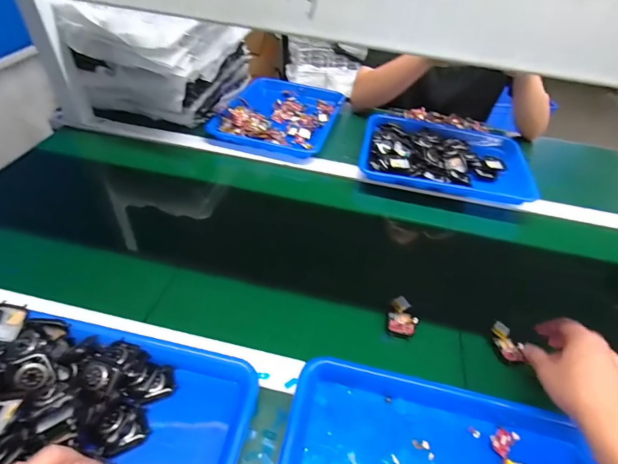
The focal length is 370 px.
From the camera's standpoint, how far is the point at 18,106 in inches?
51.43

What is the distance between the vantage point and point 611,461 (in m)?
0.31

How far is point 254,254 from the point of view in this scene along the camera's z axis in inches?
43.68

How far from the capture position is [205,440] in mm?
377

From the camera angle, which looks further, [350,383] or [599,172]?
[599,172]

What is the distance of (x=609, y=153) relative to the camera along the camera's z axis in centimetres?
95.8

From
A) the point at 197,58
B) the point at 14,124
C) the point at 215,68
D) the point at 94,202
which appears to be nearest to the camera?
the point at 197,58

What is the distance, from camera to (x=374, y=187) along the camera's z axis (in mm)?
746

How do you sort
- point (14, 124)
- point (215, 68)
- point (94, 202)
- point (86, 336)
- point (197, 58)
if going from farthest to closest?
point (14, 124) > point (94, 202) > point (215, 68) > point (197, 58) > point (86, 336)

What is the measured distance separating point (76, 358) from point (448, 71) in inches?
37.97

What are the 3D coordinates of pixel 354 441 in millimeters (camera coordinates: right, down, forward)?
(47, 220, 385)

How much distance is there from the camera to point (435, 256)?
1.43 m

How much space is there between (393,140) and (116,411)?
632mm

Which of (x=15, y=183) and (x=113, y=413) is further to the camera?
(x=15, y=183)

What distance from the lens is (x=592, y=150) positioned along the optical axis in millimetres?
993

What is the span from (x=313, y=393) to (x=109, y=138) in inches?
28.40

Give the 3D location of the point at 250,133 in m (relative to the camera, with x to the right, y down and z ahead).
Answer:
(-0.122, -0.205, 0.765)

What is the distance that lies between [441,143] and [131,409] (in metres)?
0.69

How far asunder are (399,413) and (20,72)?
1583 millimetres

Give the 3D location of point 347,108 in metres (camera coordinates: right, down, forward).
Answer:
(0.098, -0.317, 0.940)

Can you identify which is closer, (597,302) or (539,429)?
(539,429)

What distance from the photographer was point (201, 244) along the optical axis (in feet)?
3.45

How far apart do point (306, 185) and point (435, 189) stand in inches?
10.19
